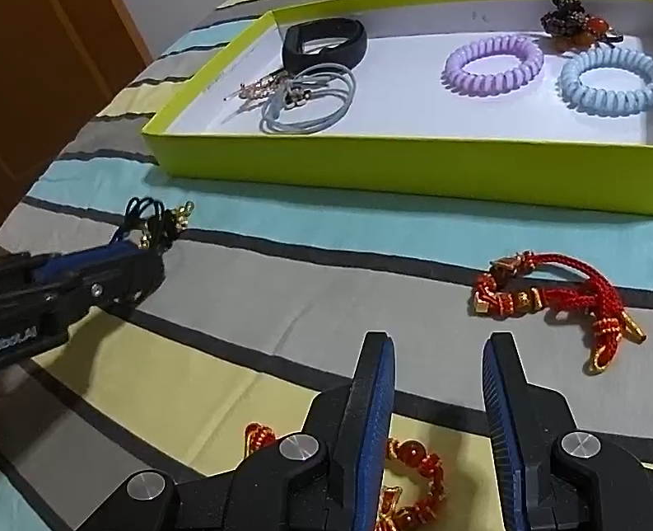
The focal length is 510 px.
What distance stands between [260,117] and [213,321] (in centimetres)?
14.4

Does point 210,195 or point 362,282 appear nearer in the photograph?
point 362,282

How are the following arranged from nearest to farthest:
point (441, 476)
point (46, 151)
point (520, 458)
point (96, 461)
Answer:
point (520, 458) < point (441, 476) < point (96, 461) < point (46, 151)

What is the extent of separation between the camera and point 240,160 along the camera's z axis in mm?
246

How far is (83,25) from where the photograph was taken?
958mm

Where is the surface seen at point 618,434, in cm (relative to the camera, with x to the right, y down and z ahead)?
(8.0, 5.0, 12.1)

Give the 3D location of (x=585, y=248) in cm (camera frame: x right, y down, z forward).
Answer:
(9.0, -0.5, 16.2)

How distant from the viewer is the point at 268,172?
0.803 feet

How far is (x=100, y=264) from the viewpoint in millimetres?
213

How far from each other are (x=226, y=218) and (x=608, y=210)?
176 millimetres

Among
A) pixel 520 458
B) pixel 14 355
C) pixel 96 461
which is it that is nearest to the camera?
pixel 520 458

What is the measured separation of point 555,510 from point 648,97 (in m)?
0.196

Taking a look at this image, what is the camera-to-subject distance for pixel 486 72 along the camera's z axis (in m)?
0.247

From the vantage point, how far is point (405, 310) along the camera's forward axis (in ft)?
0.583

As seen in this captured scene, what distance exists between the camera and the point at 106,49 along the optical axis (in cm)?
100.4

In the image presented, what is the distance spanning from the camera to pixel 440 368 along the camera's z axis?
0.159 metres

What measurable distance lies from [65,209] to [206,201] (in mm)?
147

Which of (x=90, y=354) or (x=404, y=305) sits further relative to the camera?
(x=90, y=354)

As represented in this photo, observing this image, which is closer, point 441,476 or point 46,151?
point 441,476

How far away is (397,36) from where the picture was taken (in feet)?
1.017

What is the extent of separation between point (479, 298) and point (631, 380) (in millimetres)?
57

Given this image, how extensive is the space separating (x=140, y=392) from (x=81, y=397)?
39mm

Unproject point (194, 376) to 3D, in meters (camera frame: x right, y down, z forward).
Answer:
(-0.054, 0.044, 0.196)
